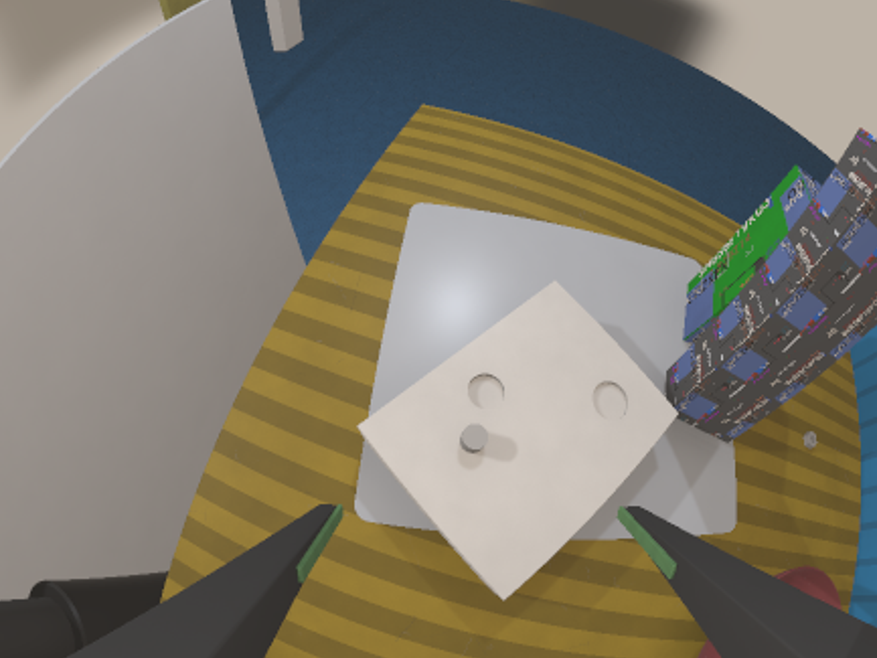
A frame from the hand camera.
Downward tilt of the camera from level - 62°
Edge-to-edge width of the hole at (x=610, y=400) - 2.8 centimeters
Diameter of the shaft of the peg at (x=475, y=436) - 1.5 centimeters
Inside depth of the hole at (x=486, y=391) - 0.4 centimeters
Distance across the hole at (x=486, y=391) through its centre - 2.4 centimeters
